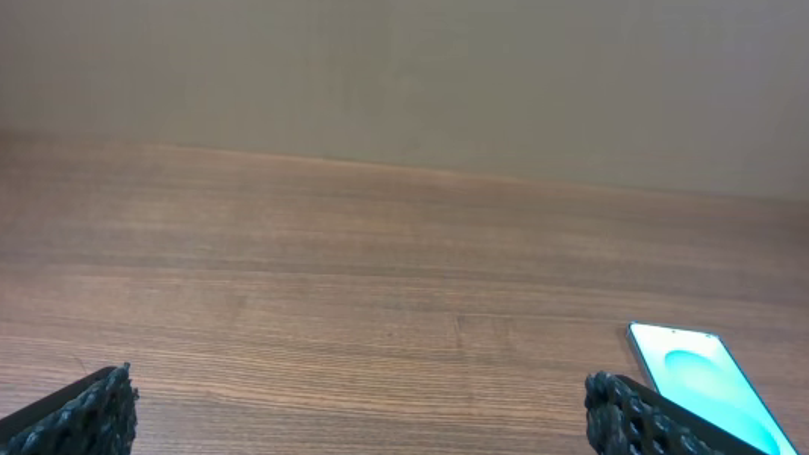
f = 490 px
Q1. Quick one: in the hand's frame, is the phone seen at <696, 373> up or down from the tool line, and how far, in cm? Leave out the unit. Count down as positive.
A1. +17.4

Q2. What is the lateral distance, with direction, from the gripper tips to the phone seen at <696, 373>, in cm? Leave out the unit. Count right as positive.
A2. +22.8

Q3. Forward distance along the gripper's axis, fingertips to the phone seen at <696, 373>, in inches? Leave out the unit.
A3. 7.5

